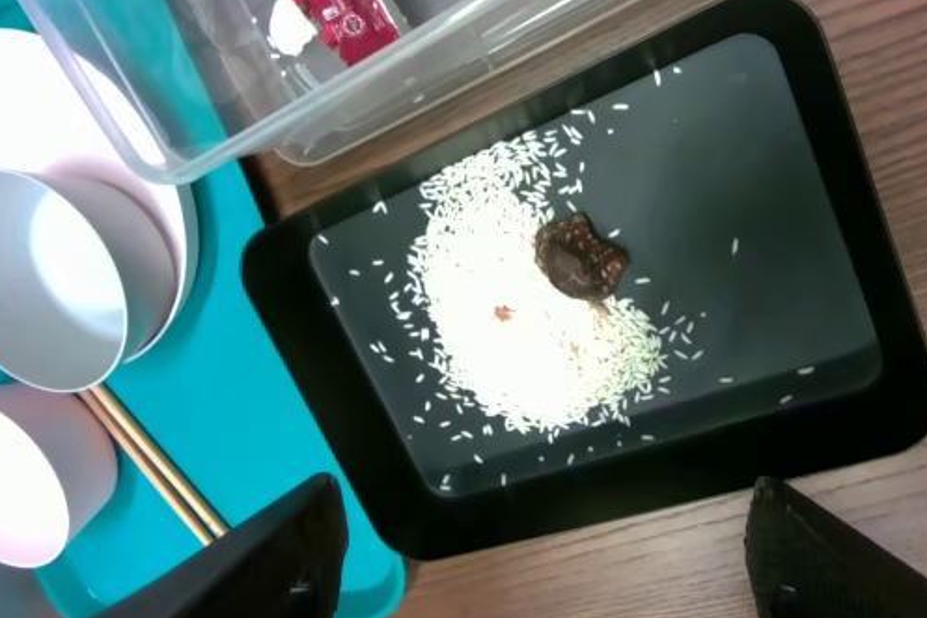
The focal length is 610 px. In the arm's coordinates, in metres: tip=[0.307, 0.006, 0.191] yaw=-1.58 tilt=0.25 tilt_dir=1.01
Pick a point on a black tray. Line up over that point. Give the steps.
Black tray: at (745, 170)
Where the gripper would land: (637, 241)
Offset right in the image ~ 0.044 m
Offset up in the image ~ 0.033 m
Image right, in the arm's axes = (cos(yaw), sin(yaw)) = (cos(-1.58), sin(-1.58)) = (-0.009, -1.000)
Image up, in the arm's axes = (-sin(yaw), cos(yaw)) = (1.000, -0.009)
Move = offset right * image right + offset up * image up = 0.044 * (-0.009, -1.000) + 0.033 * (1.000, -0.009) = (0.033, -0.044) m
Target = tip + move = (0.307, 0.006) + (0.033, -0.044) = (0.340, -0.038) m
Distance to move = sqrt(0.033**2 + (-0.044)**2) = 0.055 m
Lined up to begin with (within 0.02 m)? 0.055 >= 0.02, so no
